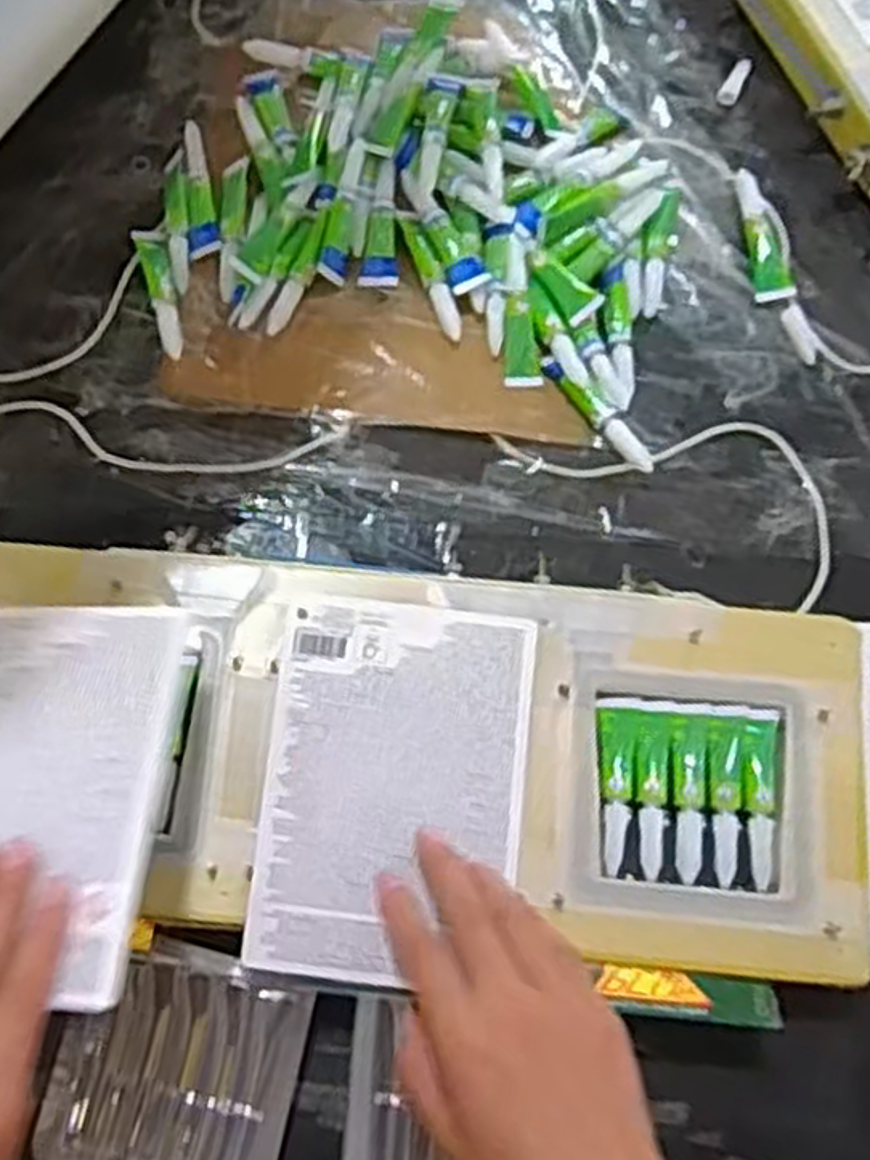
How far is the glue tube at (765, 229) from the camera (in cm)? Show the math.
Edge pixels: (748, 170), (769, 305)
Actual size: about 7.6 cm
Size in pixels = sqrt((769 - 748)^2 + (305 - 170)^2) = 137 px
Focal length: about 1160 px
Distance from the camera = focal length * actual size / size in pixels = 1160 * 7.6 / 137 = 64.4 cm
